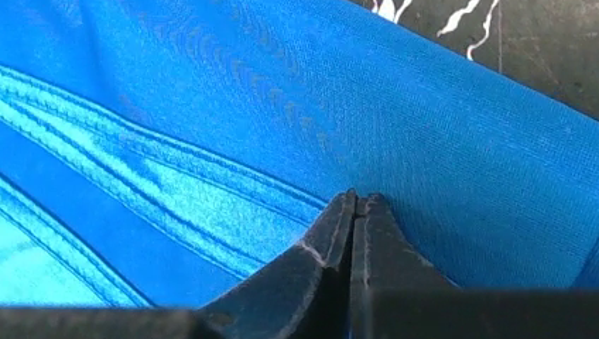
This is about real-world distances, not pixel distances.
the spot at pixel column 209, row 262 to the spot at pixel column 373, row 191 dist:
54 millimeters
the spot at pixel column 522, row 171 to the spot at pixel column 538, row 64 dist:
26 millimeters
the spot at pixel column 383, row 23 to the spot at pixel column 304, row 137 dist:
34 millimeters
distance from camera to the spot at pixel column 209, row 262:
174 millimeters
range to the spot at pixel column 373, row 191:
146 millimeters
